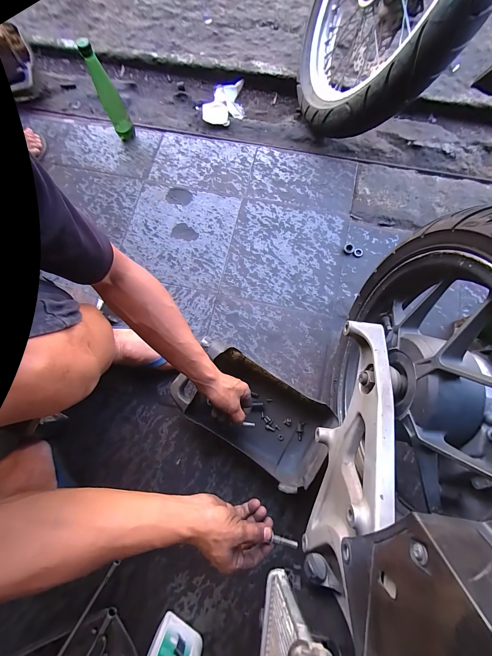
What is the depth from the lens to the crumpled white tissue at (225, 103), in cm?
87.6
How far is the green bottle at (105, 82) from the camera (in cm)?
68.7
